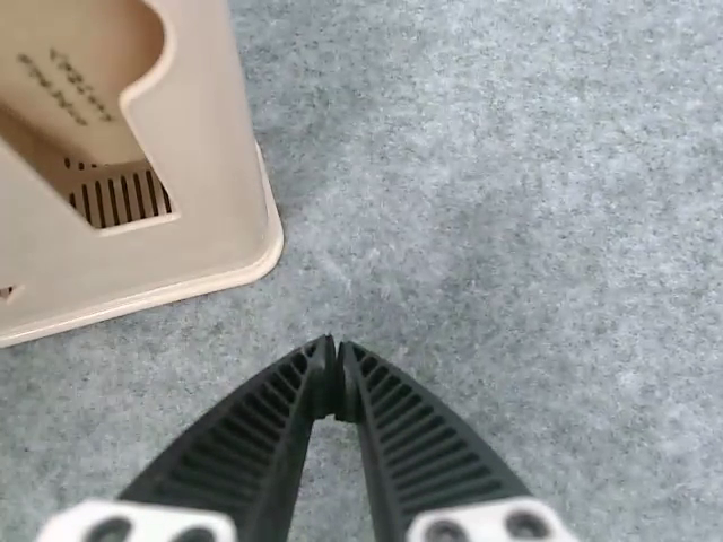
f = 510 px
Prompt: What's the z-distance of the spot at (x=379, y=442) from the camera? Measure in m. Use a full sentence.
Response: Seen from the camera, the spot at (x=379, y=442) lies at a depth of 0.095 m.

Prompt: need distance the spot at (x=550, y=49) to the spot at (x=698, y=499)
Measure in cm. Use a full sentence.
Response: Going straight from the spot at (x=550, y=49) to the spot at (x=698, y=499) covers 18.7 cm.

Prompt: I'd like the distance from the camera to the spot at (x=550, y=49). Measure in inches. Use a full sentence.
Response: From the lens, the spot at (x=550, y=49) is about 9.1 in away.

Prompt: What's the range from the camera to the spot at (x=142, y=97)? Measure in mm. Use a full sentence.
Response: Looking through the camera, the spot at (x=142, y=97) is about 96 mm away.

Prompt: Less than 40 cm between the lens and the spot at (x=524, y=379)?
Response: yes

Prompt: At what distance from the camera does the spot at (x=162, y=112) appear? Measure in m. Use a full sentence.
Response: In this image, the depth of the spot at (x=162, y=112) is roughly 0.102 m.

